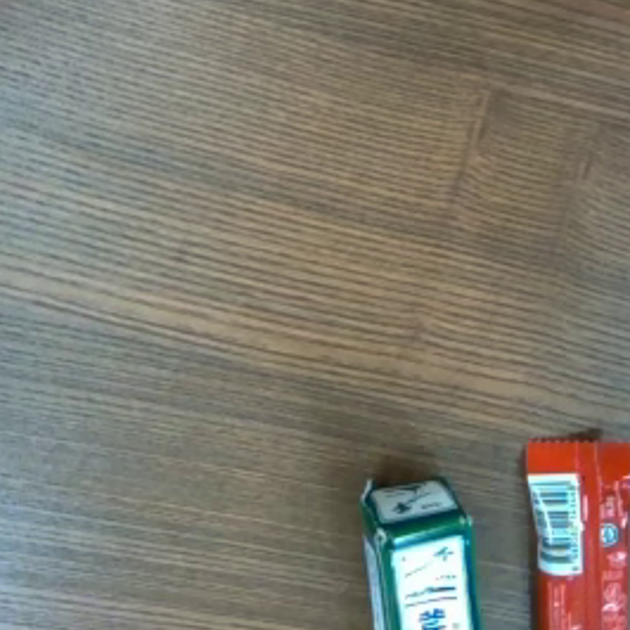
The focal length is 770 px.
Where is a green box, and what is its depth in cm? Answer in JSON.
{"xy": [420, 534], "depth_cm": 22.2}
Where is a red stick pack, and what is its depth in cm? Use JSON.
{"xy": [579, 467], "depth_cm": 24.7}
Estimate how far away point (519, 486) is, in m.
0.253
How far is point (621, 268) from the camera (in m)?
0.248
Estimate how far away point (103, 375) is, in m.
0.234
